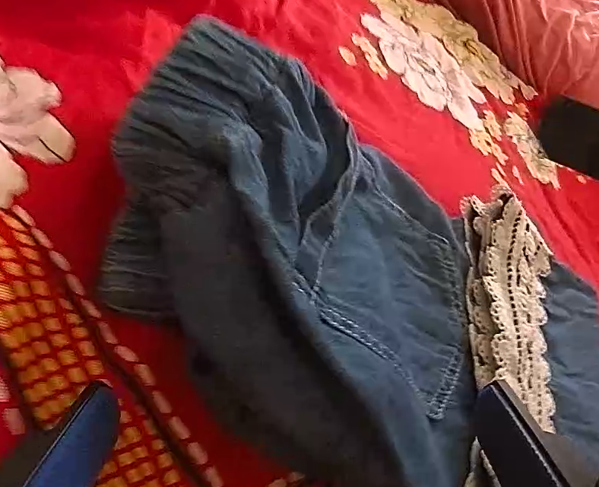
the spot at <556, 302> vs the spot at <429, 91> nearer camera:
The spot at <556, 302>.
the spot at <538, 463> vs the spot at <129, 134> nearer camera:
The spot at <538, 463>.
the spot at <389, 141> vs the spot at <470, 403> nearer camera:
The spot at <470, 403>.
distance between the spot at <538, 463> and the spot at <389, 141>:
251 millimetres.
